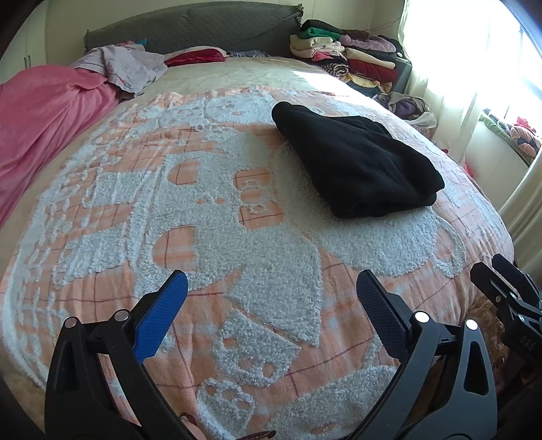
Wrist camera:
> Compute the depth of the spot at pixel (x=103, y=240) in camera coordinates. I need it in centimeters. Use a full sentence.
The distance between the lens and the spot at pixel (x=103, y=240) is 17.5 centimeters.
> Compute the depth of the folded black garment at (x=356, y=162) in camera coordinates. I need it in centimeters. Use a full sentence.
The distance between the lens and the folded black garment at (x=356, y=162) is 21.0 centimeters.
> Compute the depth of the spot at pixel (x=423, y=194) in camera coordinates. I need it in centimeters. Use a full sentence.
The distance between the lens and the spot at pixel (x=423, y=194) is 22.9 centimeters.
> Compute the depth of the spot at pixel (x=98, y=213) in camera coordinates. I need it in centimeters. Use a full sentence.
The distance between the lens and the spot at pixel (x=98, y=213) is 20.1 centimeters.
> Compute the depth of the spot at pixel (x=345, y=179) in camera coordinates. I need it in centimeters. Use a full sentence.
The distance between the lens and the spot at pixel (x=345, y=179) is 20.4 centimeters.
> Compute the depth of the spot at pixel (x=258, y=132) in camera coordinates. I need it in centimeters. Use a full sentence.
The distance between the lens and the spot at pixel (x=258, y=132) is 35.7 centimeters.
